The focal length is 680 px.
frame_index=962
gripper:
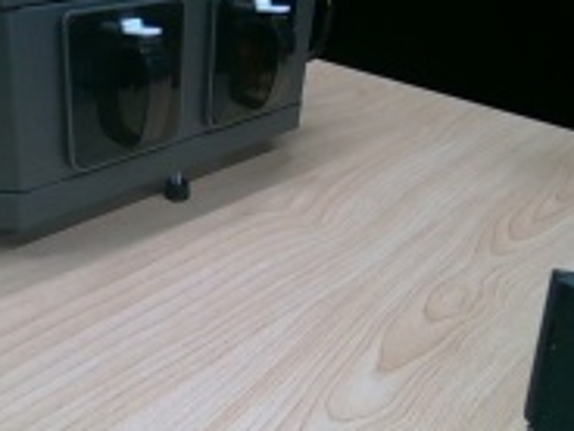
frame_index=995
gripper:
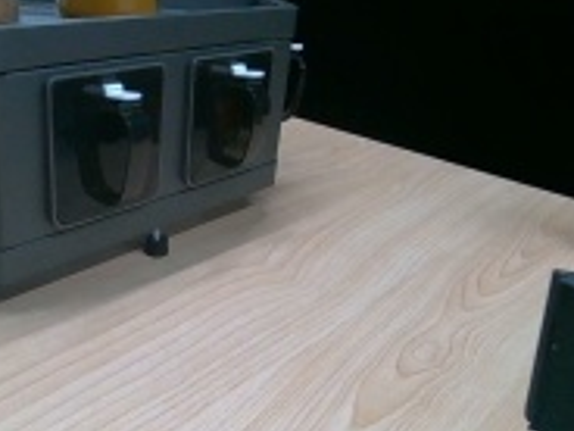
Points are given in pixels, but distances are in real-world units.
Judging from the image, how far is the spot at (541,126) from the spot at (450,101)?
5.3 inches.
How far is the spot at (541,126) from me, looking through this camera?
38.5 inches.
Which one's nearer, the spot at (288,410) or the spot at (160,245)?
The spot at (288,410).
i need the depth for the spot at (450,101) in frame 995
41.9 inches.
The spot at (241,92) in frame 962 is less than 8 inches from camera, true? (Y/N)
N.
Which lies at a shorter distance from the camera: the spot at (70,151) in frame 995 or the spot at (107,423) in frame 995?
The spot at (107,423) in frame 995.
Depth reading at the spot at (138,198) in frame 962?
16.5 inches.
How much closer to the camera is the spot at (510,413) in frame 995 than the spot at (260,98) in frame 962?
4.0 inches.
